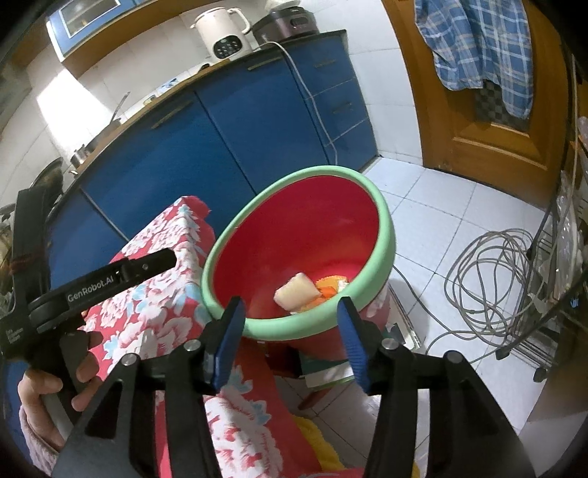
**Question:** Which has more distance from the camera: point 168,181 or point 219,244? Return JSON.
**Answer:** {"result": "point 168,181"}

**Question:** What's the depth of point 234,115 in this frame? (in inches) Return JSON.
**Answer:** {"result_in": 26.2}

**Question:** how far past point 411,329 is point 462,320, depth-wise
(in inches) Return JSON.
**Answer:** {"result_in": 6.5}

